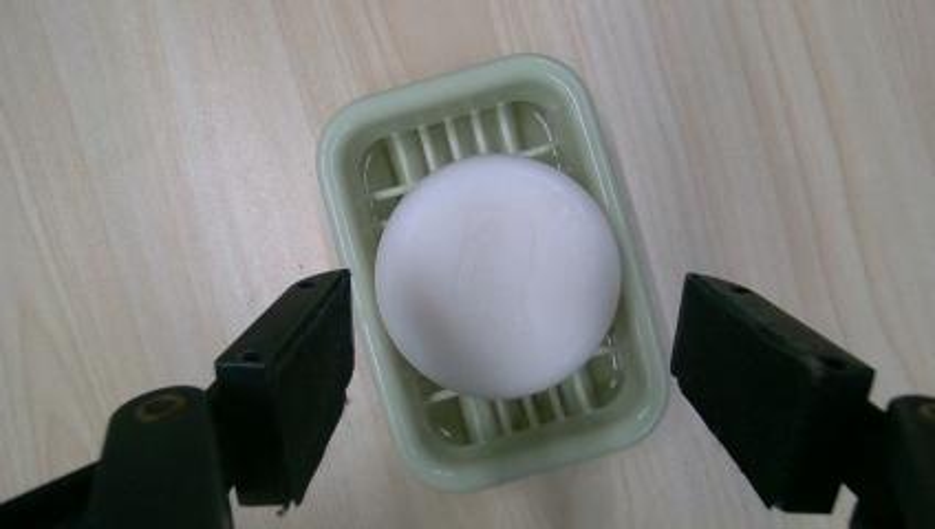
**In the camera's frame, with x forward, y left, z up, what is the (x, y, z) position of the white round soap bar in cm?**
(12.0, -0.8, 0.1)

